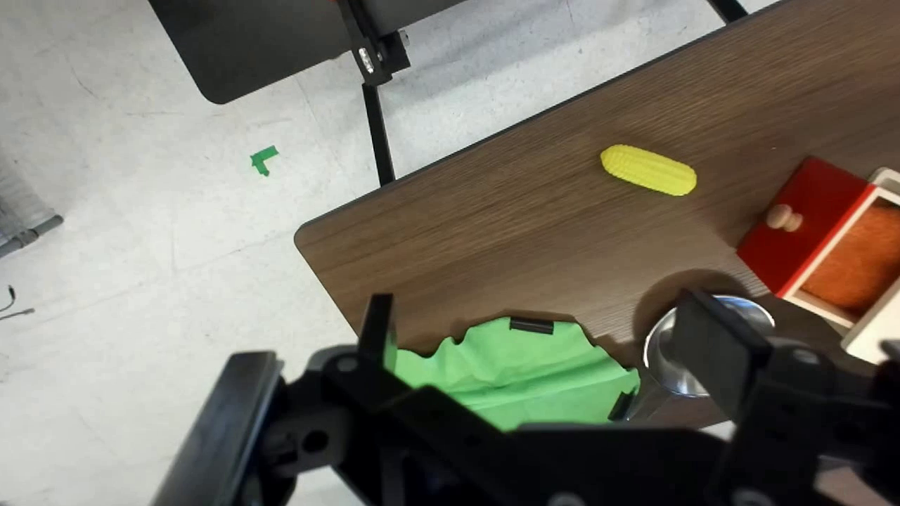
Q1. So the gripper opens to 64 mm. Is the yellow corn cob narrow enough for it? Return JSON.
A1. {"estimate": true}

Q2. Given the green cloth at (526, 377), is the yellow corn cob down or up from it in the picture? Return JSON.
A2. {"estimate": "up"}

